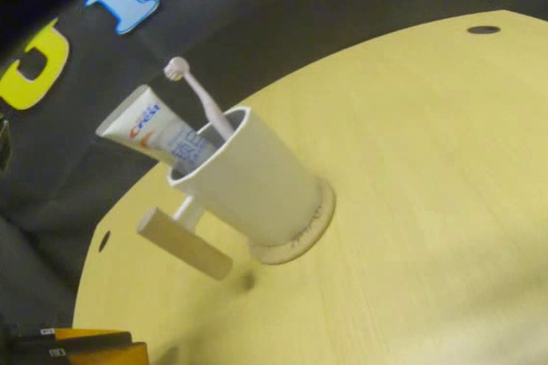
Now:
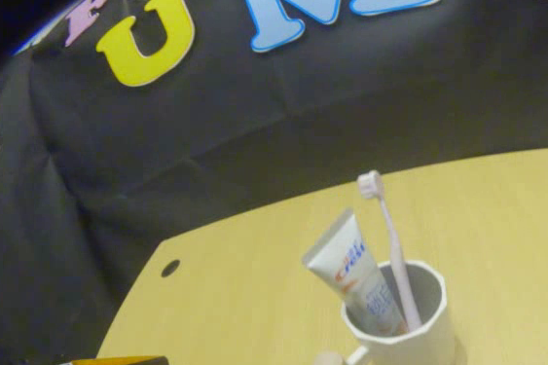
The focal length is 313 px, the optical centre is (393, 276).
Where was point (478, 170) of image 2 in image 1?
[354, 57]
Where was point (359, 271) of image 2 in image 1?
[154, 124]
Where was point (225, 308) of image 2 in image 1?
[144, 251]
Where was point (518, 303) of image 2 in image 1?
[390, 146]
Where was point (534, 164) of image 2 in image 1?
[412, 39]
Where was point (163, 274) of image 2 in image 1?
[100, 250]
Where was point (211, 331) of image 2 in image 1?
[137, 276]
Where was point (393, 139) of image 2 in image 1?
[264, 54]
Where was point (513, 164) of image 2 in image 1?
[390, 44]
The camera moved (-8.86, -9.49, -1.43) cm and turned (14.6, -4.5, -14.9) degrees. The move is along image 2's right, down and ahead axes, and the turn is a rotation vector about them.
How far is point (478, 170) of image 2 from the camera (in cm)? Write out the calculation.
In image 1: (354, 57)
Lens distortion: too large to triangulate
Depth ≈ 53.6 cm
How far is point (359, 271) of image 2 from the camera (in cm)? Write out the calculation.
In image 1: (154, 124)
Lens distortion: too large to triangulate
Depth ≈ 17.1 cm
